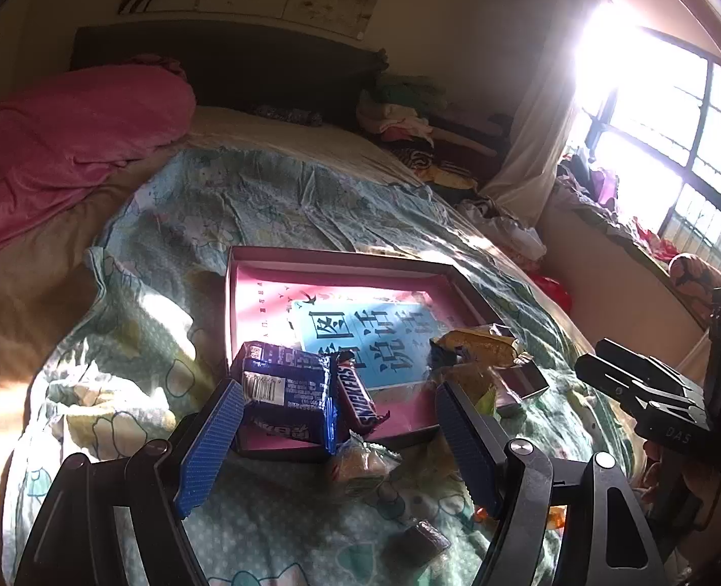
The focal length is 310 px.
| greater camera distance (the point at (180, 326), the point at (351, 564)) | the point at (180, 326) |
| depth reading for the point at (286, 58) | 147.8 cm |
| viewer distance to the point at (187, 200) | 42.5 cm |
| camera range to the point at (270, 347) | 19.1 cm |
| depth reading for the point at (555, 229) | 158.6 cm |
